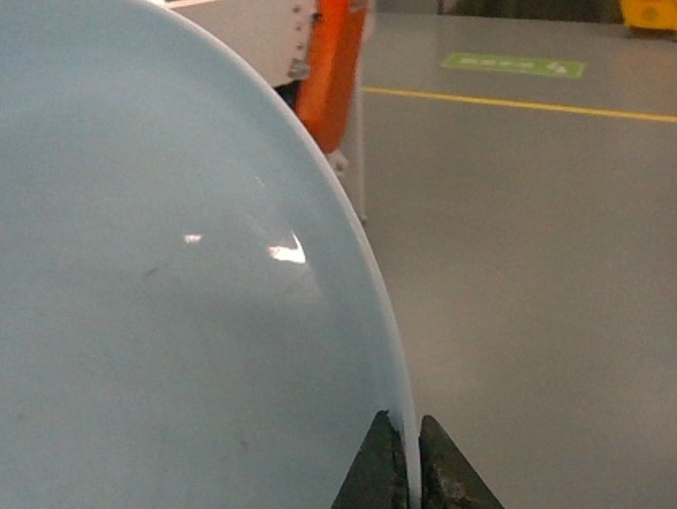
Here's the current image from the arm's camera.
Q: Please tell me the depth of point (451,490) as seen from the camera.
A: 7.8 cm
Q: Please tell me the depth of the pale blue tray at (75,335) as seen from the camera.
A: 13.5 cm
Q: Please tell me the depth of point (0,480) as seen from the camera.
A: 13.8 cm
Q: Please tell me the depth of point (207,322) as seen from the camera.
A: 12.2 cm
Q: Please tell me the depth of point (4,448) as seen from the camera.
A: 13.9 cm
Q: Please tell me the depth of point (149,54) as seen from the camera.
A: 12.2 cm
